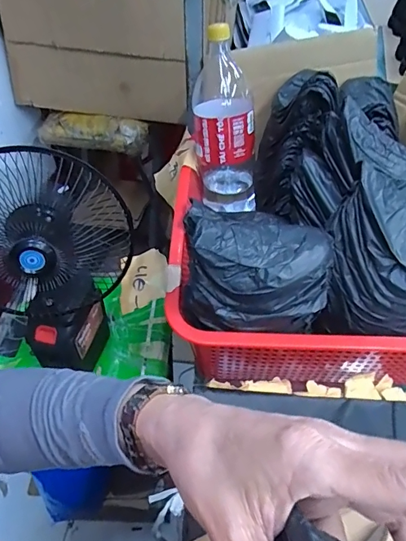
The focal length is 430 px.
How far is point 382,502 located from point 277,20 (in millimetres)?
1347

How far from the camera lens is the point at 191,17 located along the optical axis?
0.67 meters

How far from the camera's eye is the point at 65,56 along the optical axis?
1.14 meters

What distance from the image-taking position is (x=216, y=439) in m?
0.19

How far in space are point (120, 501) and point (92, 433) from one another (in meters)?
0.72

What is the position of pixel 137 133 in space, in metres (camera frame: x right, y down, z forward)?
(-0.188, -0.396, 1.236)

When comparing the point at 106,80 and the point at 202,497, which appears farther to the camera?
the point at 106,80

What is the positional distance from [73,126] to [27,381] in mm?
1096

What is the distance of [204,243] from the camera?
1.315 ft

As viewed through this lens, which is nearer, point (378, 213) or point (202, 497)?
point (202, 497)

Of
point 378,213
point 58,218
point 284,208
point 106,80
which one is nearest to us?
point 378,213

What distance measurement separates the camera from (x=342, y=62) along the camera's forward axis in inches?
28.04

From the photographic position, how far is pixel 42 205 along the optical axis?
1.634 ft

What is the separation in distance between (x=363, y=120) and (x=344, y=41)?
28.2cm

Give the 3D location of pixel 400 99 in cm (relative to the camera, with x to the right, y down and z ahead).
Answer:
(32.2, -28.0, 70.1)

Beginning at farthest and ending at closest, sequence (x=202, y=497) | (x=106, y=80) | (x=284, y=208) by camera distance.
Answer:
1. (x=106, y=80)
2. (x=284, y=208)
3. (x=202, y=497)

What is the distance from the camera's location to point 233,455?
0.18 metres

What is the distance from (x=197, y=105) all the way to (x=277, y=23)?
74.4 centimetres

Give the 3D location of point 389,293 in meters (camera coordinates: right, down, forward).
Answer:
(0.195, 0.024, 0.448)

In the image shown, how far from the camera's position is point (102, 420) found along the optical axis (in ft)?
0.81

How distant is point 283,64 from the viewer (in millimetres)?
716

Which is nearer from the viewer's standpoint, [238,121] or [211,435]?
[211,435]

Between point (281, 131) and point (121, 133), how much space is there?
712mm
